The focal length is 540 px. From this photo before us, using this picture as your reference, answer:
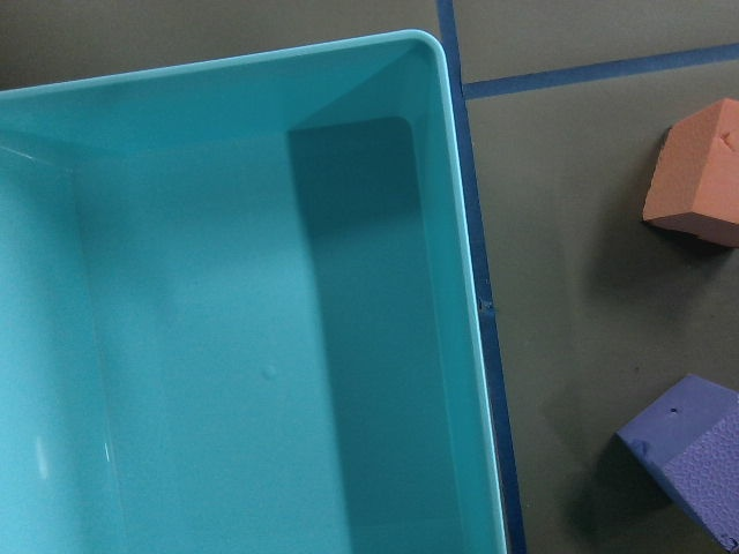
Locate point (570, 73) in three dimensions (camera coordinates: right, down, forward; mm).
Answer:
(125, -129, 334)

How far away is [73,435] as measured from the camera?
13.01 inches

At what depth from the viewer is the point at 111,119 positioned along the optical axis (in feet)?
0.930

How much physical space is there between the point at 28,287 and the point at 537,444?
321 mm

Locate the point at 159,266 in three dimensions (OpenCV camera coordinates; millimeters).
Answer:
(-135, -9, 346)

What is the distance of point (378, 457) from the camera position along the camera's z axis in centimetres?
34.8

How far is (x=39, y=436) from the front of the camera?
30.5cm

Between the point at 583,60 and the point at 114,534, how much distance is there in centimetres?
42.7

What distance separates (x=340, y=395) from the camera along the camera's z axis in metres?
0.346

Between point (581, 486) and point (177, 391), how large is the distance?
0.268m

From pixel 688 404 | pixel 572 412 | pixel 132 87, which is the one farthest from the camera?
pixel 572 412

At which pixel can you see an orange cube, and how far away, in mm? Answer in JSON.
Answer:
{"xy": [699, 173], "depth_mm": 281}

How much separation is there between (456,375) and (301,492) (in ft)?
0.447

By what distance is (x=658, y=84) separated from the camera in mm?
332

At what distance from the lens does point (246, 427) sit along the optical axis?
34.9 centimetres

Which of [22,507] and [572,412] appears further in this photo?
[572,412]

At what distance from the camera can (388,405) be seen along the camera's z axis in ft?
1.134

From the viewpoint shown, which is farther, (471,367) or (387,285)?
(387,285)
